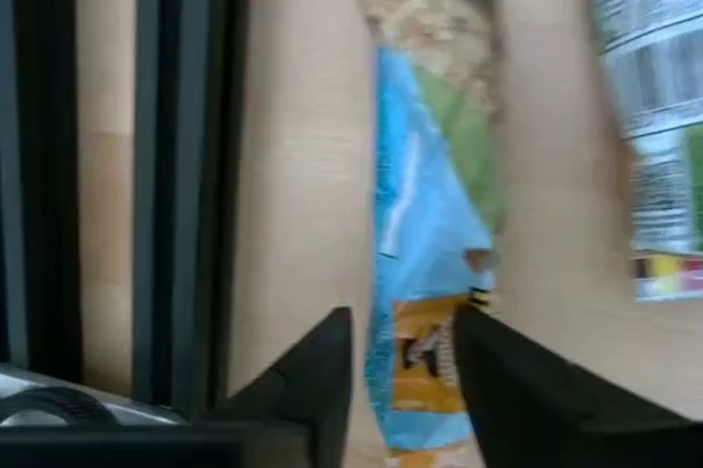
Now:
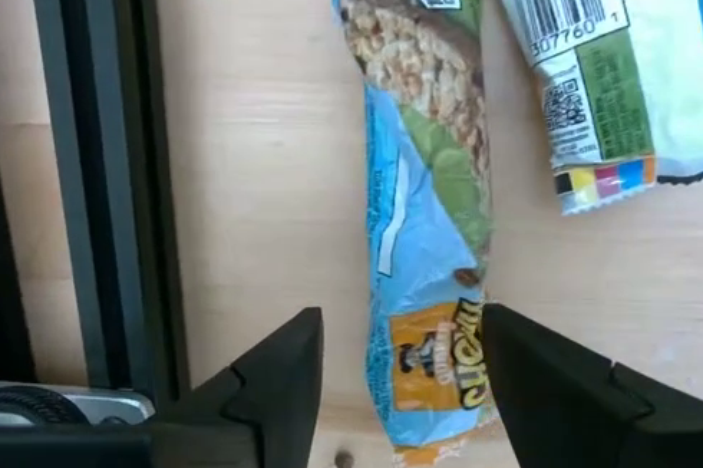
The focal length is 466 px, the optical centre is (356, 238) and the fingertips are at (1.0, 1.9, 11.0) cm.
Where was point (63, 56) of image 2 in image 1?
[155, 72]
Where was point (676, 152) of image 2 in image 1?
out of view
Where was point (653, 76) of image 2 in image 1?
out of view
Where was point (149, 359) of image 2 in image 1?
[191, 377]
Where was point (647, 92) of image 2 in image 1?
out of view
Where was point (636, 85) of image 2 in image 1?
out of view
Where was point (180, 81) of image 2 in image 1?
[256, 109]
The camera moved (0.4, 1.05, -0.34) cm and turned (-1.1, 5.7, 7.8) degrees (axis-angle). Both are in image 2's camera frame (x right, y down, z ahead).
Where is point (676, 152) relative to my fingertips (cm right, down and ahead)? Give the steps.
In image 1: out of view, so can't triangulate
Depth by eye ~ 10.7 cm
Right of the camera = (x - centre x) * depth / focal length = (676 - 356) * 10.7 / 466 = 7.3 cm
Down from the camera = (y - centre y) * depth / focal length = (152 - 238) * 10.7 / 466 = -2.0 cm
Offset = (right, down, depth) - fingertips = (7.3, -2.0, 10.7) - (1.0, 1.9, 11.0) = (6.3, -3.9, -0.3) cm
Between the fingers? no
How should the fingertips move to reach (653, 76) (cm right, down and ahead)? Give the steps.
In image 1: out of view, so can't triangulate
Depth by eye ~ 10.3 cm
Right of the camera = (x - centre x) * depth / focal length = (653 - 356) * 10.3 / 466 = 6.6 cm
Down from the camera = (y - centre y) * depth / focal length = (76 - 238) * 10.3 / 466 = -3.6 cm
Offset = (right, down, depth) - fingertips = (6.6, -3.6, 10.3) - (1.0, 1.9, 11.0) = (5.6, -5.5, -0.7) cm
Between the fingers? no
